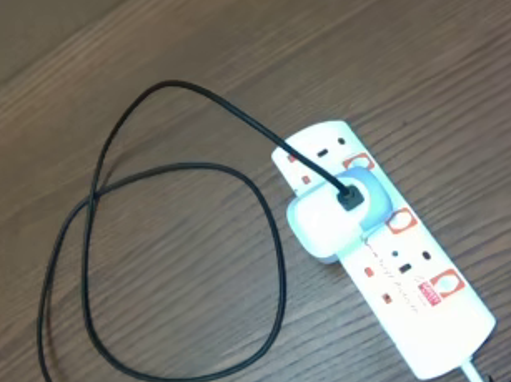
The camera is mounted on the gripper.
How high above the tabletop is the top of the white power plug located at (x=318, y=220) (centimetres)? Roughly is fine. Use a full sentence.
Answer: Measured up from the tabletop, the highest point of the white power plug located at (x=318, y=220) is at 6 cm.
